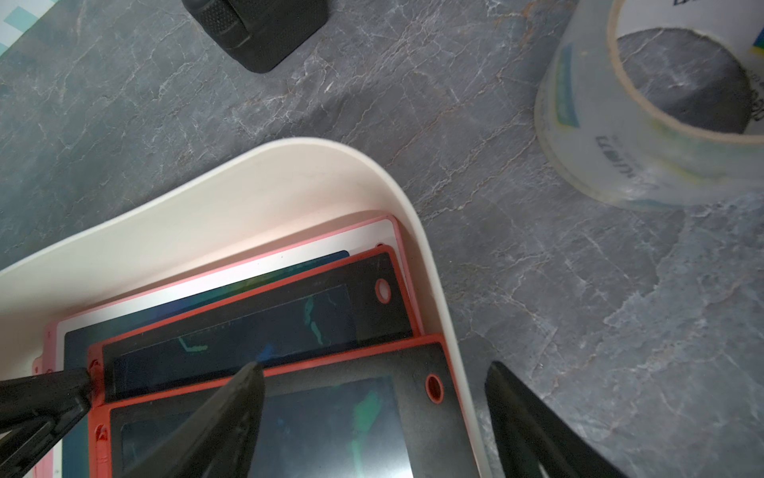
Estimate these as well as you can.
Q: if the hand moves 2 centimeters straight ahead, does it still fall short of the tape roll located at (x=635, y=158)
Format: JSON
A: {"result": true}
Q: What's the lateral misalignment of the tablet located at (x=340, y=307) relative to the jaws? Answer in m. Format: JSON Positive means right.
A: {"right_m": -0.019}
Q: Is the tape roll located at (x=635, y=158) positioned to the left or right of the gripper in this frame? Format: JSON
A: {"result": "right"}
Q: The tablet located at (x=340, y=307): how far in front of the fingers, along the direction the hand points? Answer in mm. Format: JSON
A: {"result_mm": 46}
